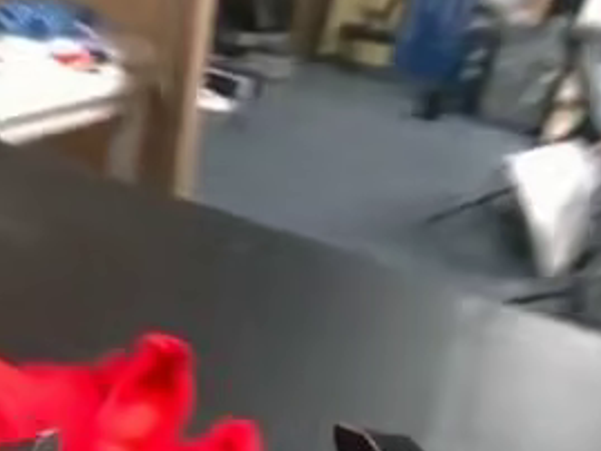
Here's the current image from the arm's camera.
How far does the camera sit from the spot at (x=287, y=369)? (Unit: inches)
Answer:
About 16.6 in.
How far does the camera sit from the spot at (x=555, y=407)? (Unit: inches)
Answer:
About 16.6 in.
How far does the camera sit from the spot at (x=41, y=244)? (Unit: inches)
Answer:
About 21.3 in.
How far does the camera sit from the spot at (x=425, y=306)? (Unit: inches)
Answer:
About 20.4 in.
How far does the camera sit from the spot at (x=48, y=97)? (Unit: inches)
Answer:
About 37.3 in.
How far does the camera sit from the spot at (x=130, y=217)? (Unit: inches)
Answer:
About 24.0 in.
